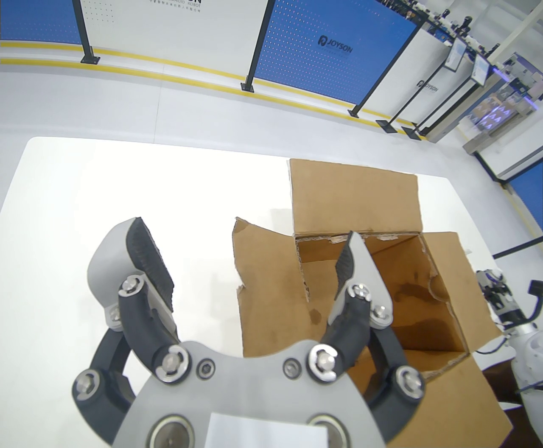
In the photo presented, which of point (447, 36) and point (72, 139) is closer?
point (72, 139)

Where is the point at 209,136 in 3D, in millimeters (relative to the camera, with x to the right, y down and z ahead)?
(-395, -746, 1678)

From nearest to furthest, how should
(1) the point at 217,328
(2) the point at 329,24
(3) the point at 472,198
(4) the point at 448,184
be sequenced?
(1) the point at 217,328, (4) the point at 448,184, (2) the point at 329,24, (3) the point at 472,198

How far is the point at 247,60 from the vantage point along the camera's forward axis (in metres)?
1.975

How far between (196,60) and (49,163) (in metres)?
2.144

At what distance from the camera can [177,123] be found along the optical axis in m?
1.632

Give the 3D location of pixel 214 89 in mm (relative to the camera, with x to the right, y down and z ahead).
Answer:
(-427, -1371, 1984)

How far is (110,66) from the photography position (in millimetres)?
1701

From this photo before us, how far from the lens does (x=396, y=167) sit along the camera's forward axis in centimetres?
241.5

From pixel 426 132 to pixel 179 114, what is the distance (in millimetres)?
3790

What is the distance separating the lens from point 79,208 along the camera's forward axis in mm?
373

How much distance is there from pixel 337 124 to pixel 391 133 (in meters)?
1.048

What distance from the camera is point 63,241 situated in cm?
34.1

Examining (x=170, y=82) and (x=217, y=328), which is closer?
(x=217, y=328)

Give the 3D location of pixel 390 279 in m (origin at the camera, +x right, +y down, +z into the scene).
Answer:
(0.312, 0.126, 0.464)

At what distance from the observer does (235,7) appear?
156.2cm

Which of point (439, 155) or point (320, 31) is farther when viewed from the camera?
point (439, 155)

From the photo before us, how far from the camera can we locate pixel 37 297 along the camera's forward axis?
0.295 m

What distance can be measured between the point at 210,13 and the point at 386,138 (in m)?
2.517

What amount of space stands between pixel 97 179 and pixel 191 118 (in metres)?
1.557

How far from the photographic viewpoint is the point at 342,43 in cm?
190.8

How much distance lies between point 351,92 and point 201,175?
110.42 inches

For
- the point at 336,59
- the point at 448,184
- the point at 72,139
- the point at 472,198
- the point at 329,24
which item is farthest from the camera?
the point at 472,198
